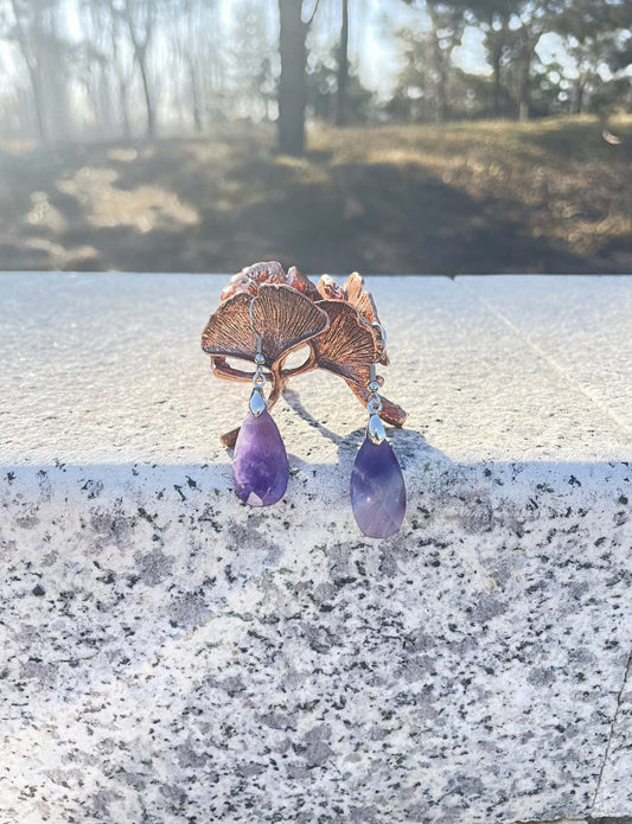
Need the faceted gemstone at (377, 490)'s length. In inches, please. Leave out the unit. Answer: 0.9
Need the earring at (259, 445)'s length. In inches, please. Leave out the unit. Answer: 1.8
How wide is the earring at (259, 445), for grasping purposes in inches? Leave out the unit. Answer: 0.4
Measure the width of the faceted gemstone at (377, 490) from the image. In inches, please. Leave out the unit. Answer: 0.5
The faceted gemstone at (377, 490) to the copper ginkgo leaf at (346, 343), how far in inches? Leave out the unit. Answer: 1.5
